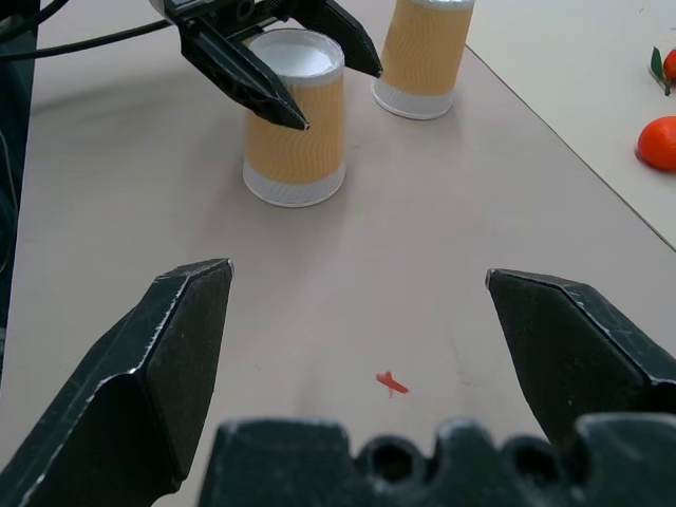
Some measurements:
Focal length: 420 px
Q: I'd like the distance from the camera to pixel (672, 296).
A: ~28.3 centimetres.
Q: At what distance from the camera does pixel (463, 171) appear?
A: ~34.0 centimetres.
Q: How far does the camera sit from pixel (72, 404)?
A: ~5.4 centimetres.
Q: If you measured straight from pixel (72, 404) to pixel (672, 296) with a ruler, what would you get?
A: ~35.2 centimetres.
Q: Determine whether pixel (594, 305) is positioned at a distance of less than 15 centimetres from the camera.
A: Yep.
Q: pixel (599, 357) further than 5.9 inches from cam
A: Nope.
